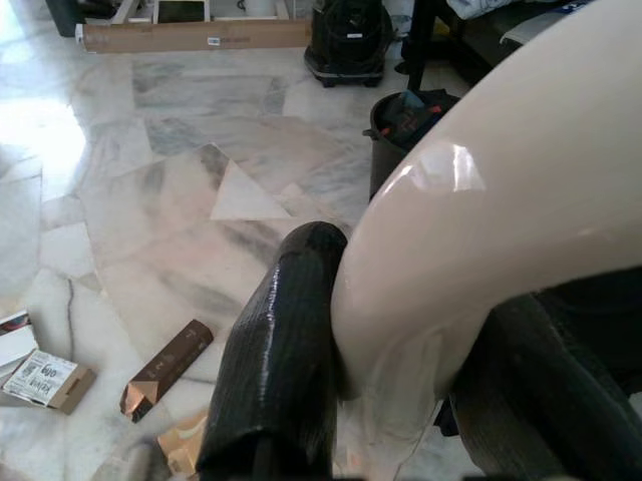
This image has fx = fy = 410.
Query: How far back from the lens is the spot at (307, 175)? Reply in plain English.
Result: Approximately 117 centimetres.
Query: Quick one: the spot at (191, 327) or the spot at (364, 433), which is farther out from the camera? Reply in plain English.
Result: The spot at (191, 327) is the more distant one.
Query: whats closer to the camera the spot at (149, 305) or the spot at (74, 420)
Reply in plain English.
Result: the spot at (74, 420)
